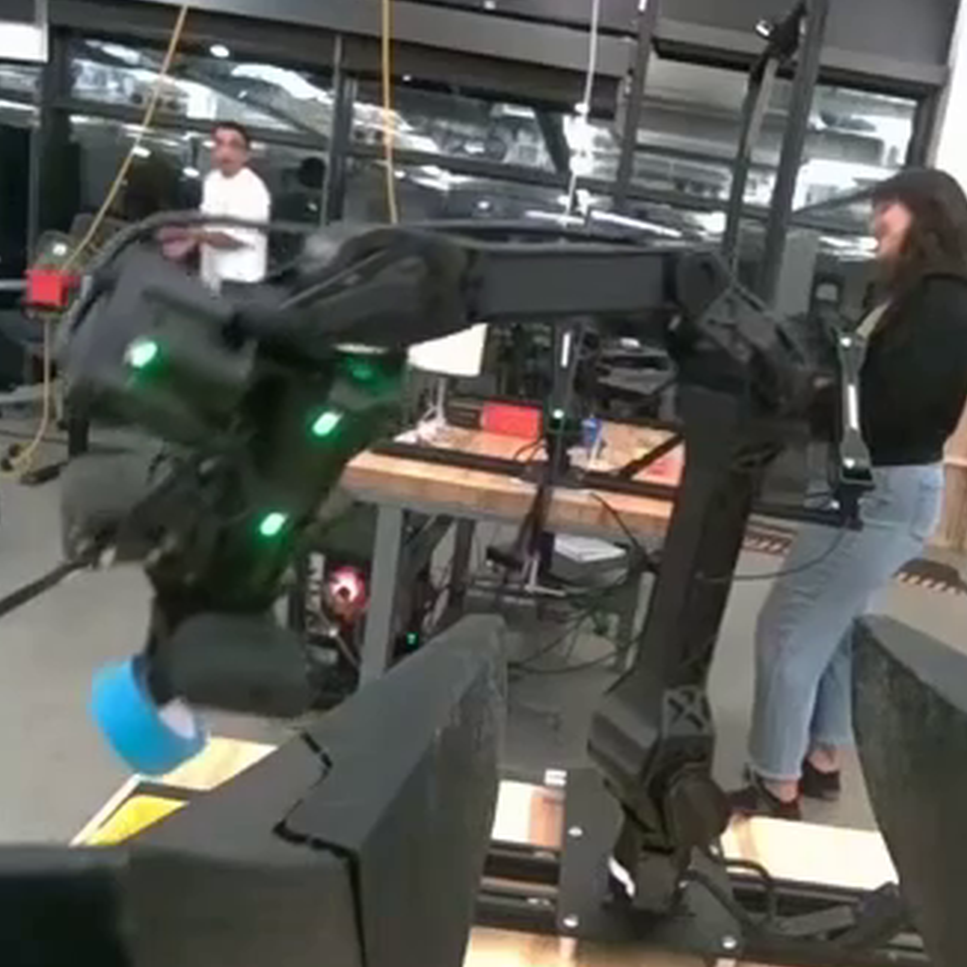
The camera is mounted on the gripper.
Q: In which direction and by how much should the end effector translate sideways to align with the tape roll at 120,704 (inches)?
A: 9.3 inches left
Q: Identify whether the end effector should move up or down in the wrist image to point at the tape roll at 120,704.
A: down
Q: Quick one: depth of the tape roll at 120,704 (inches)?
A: 17.8 inches
